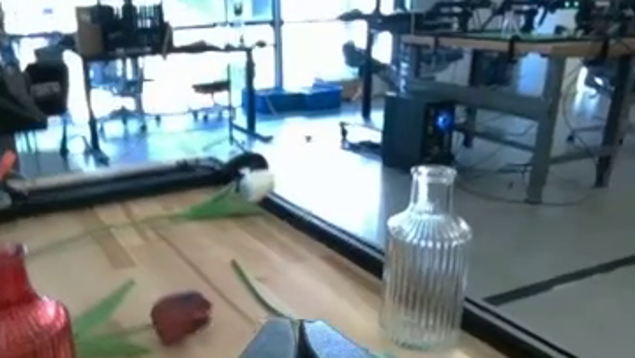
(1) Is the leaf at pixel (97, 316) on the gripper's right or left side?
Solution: left
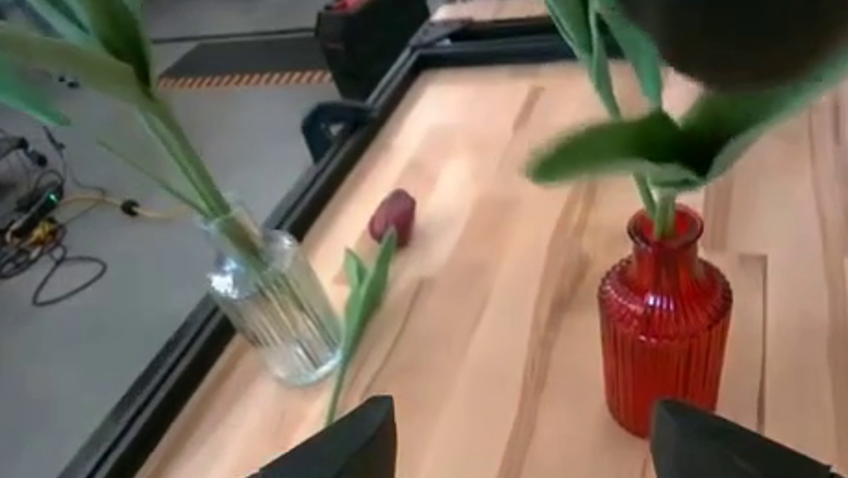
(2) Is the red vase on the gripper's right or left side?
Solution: right
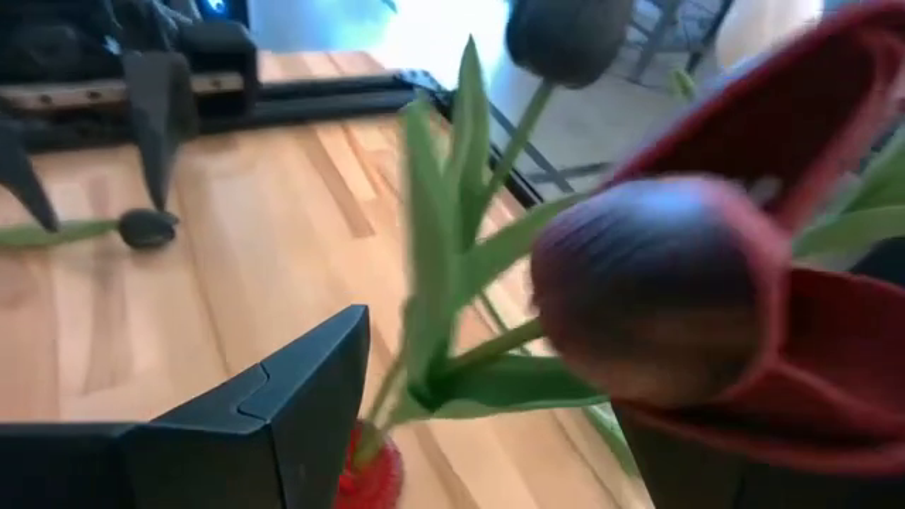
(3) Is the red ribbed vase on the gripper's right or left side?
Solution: left
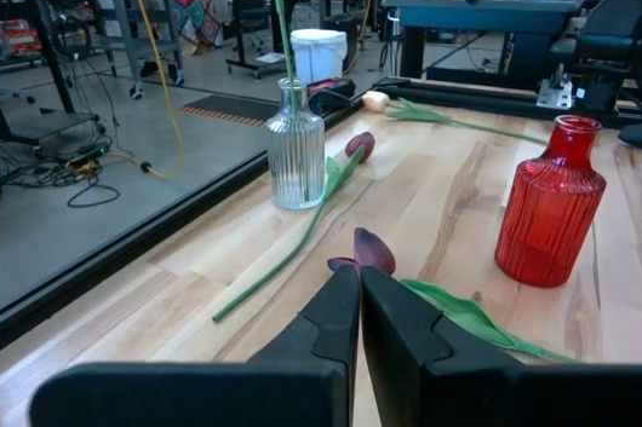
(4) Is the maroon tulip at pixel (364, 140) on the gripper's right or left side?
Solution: right
